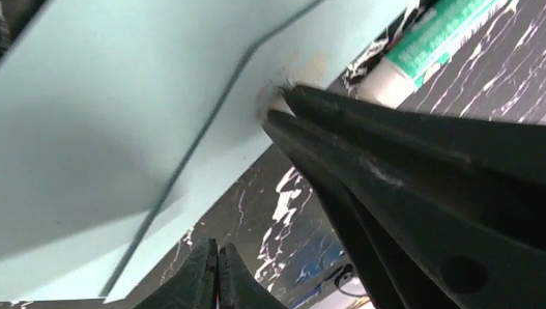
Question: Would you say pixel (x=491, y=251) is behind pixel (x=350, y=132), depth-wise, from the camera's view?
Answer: no

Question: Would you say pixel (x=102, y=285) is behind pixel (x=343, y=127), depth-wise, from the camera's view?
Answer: yes

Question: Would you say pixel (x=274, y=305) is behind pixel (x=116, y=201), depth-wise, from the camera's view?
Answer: no

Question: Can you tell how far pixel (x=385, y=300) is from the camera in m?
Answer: 0.151

